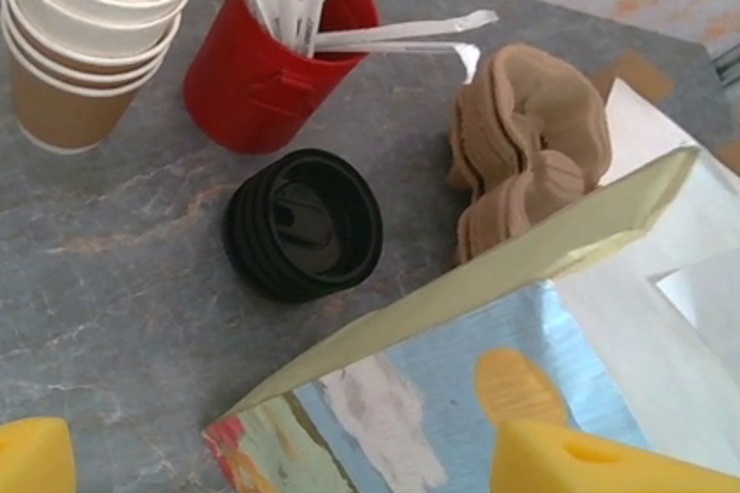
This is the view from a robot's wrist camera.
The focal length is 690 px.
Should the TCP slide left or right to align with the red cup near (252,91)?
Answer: left
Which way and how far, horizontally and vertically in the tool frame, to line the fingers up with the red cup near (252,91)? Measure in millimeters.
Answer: left by 19 and down by 51
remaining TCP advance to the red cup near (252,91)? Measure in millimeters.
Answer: 334
